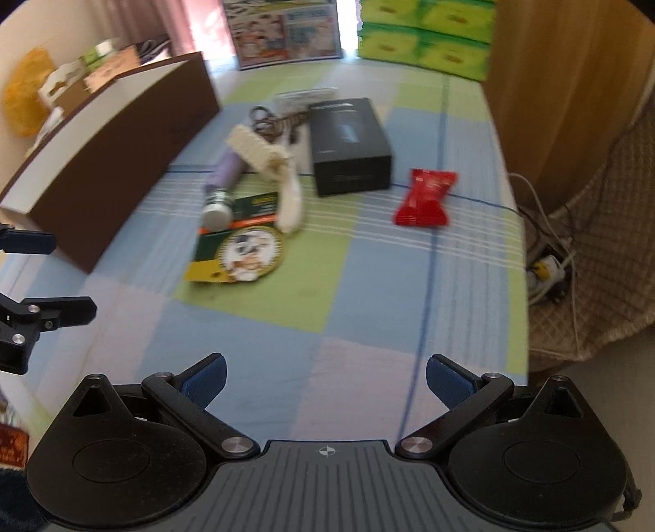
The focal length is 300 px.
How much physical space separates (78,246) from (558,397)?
1.346 feet

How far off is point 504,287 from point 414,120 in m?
0.26

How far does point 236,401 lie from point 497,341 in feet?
0.68

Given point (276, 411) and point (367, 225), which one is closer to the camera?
point (276, 411)

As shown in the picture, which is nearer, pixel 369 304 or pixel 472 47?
pixel 369 304

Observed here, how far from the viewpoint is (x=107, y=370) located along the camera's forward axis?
0.23 m

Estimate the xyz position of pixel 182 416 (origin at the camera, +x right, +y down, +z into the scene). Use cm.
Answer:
(-3.6, 3.4, 6.5)

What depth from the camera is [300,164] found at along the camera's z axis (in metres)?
0.33

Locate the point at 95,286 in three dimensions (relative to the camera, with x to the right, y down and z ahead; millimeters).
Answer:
(-268, 6, 279)

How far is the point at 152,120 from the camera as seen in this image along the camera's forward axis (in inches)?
12.12

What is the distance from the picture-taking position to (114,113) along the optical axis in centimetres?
42.5

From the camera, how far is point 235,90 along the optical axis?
1.536ft

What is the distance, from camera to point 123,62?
88.5 centimetres

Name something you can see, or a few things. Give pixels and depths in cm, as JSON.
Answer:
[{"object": "checked tablecloth", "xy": [369, 295], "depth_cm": 24.6}, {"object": "black box", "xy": [348, 147], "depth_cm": 27.4}]

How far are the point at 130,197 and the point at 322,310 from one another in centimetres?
29.1

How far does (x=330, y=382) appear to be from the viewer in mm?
213

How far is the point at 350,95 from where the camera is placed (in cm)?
41.1

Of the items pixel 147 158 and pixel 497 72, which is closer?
pixel 147 158
